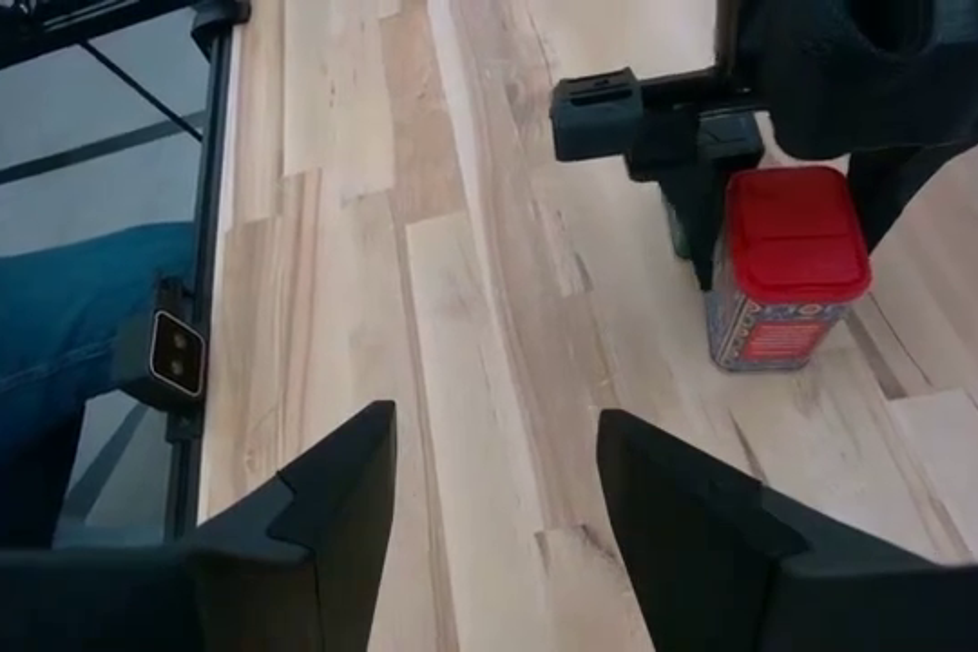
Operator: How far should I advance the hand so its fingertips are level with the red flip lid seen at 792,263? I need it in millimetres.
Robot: About 130 mm
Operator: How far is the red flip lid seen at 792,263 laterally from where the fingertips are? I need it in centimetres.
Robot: 12.7 cm to the right
